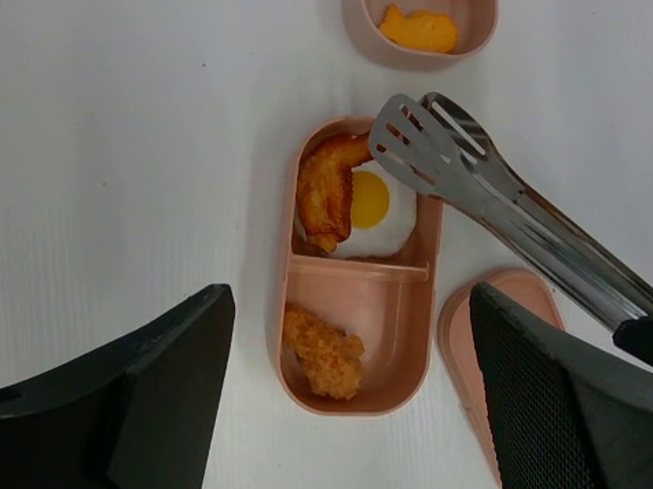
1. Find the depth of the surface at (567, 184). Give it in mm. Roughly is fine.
427 millimeters
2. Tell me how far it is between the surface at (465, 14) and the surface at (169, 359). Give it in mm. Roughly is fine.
368 millimeters
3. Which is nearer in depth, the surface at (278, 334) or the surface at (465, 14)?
the surface at (278, 334)
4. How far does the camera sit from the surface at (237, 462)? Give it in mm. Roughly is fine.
366 millimeters
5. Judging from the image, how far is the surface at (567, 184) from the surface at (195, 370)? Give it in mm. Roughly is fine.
388 millimeters
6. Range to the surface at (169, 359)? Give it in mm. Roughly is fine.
103 millimeters
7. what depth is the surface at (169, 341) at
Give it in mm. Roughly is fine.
104 millimeters
